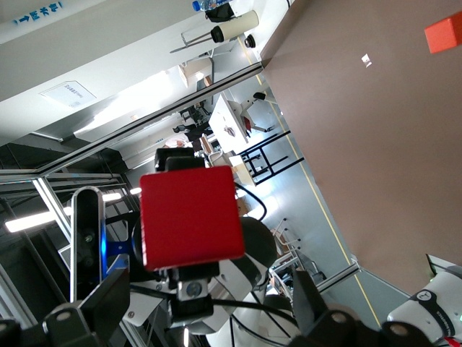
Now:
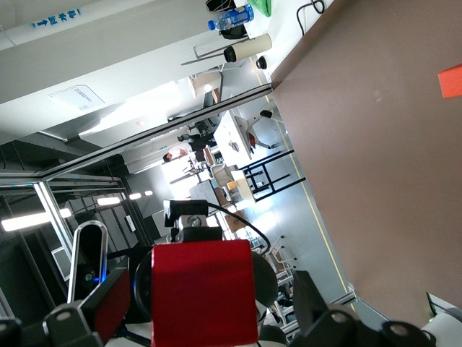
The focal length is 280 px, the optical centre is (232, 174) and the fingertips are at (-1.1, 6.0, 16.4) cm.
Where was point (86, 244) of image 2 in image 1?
[84, 208]
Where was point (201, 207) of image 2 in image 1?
[187, 152]
